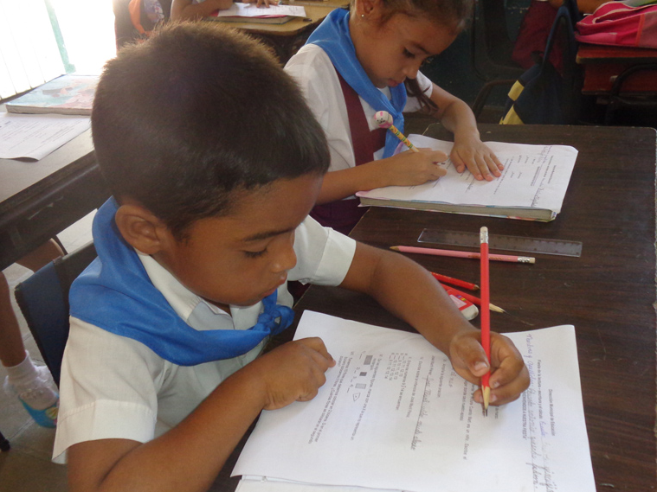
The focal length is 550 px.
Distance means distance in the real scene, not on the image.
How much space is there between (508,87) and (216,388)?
3.38 m

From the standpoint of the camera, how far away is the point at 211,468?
0.60 meters

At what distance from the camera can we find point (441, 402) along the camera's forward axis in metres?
0.64

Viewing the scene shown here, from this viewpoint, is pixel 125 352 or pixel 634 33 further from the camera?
pixel 634 33

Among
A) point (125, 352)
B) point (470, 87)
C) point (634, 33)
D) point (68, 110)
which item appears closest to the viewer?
point (125, 352)

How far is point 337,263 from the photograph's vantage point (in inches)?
36.2

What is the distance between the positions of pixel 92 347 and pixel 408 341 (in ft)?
1.32

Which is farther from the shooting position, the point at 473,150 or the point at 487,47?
the point at 487,47

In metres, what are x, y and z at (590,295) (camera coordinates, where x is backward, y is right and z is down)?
(-0.78, 0.38, 0.07)

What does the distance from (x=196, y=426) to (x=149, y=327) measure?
0.47ft

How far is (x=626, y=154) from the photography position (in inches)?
47.0

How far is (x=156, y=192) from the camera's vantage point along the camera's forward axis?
2.07 feet

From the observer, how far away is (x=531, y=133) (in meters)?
1.34

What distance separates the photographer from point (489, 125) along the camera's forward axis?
141 cm

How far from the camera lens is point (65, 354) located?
0.68 meters

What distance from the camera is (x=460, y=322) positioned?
0.74 meters

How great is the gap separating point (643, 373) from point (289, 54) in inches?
96.3

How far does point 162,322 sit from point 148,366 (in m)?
0.06

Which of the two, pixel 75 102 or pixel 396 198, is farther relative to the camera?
pixel 75 102

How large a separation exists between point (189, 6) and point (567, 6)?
6.05 feet

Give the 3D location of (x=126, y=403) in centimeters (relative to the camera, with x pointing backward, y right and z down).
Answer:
(-64, -23, 18)

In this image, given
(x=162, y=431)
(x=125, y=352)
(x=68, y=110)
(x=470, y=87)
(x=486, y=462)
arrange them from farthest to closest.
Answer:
(x=470, y=87) > (x=68, y=110) > (x=162, y=431) > (x=125, y=352) > (x=486, y=462)

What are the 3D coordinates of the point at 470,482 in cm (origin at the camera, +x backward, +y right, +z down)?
(-53, 14, 23)
